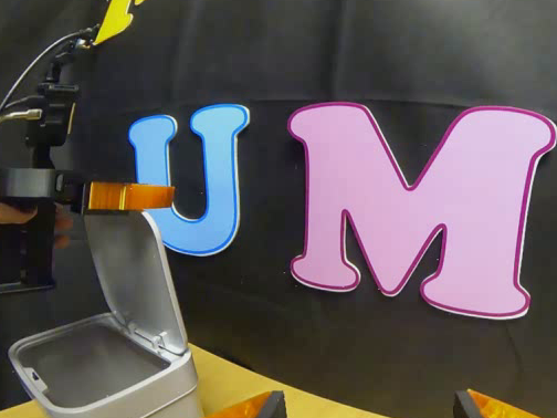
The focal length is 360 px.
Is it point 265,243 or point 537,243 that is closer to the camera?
point 537,243

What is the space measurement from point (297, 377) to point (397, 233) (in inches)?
16.66

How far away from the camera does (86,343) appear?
40.6 cm

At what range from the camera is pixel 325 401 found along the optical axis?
1.996 feet

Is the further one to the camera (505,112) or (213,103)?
(213,103)

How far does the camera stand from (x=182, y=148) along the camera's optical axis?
2.098 ft

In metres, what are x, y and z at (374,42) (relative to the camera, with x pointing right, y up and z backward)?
(0.111, 0.258, -0.413)

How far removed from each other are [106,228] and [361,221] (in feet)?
1.123

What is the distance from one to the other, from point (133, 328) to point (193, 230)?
264 millimetres

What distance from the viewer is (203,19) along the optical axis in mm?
576

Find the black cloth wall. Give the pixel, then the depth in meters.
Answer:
(533, 63), 0.303 meters

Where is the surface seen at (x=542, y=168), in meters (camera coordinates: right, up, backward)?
(0.294, 0.064, -0.318)

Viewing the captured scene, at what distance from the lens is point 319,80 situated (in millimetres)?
466

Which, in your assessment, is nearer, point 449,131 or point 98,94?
point 449,131

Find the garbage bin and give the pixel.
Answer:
[113, 389]

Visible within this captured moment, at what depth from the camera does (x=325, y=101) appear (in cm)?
46.5

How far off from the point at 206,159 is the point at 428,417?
25.94 inches

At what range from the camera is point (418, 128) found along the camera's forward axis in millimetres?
398

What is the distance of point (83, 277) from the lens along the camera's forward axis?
2.782ft
